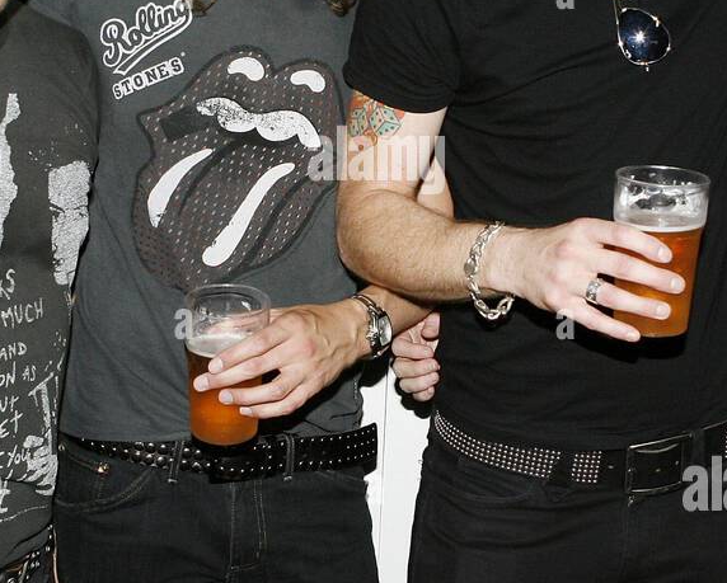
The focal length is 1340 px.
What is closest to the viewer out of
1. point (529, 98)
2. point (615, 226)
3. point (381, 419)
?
point (615, 226)

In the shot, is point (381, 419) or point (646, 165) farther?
point (381, 419)

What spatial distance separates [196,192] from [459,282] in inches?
23.2

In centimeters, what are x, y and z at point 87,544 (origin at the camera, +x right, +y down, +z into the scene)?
(-53, 48, 260)

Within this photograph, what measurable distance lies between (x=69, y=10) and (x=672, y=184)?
1.24m

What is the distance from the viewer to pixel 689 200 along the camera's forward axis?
206 centimetres

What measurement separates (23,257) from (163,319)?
36 centimetres

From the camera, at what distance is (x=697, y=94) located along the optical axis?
2.37 m

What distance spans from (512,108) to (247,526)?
931 mm

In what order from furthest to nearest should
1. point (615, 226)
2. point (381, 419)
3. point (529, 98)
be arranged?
1. point (381, 419)
2. point (529, 98)
3. point (615, 226)

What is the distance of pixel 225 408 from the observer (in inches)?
89.7

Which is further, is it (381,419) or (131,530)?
(381,419)

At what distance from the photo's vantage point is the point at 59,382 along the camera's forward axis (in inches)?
95.0

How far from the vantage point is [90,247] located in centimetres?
264

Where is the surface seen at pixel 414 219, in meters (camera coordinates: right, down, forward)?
(0.09, -0.13, 2.36)

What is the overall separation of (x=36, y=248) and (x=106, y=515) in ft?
1.86

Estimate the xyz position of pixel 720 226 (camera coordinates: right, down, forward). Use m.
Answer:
(0.65, -0.12, 2.43)

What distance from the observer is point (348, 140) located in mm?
2510

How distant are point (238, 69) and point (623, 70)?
28.7 inches

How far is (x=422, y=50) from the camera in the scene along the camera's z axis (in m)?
2.39

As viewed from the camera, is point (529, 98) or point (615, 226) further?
point (529, 98)

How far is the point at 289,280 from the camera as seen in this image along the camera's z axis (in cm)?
262

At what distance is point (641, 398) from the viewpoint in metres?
2.41
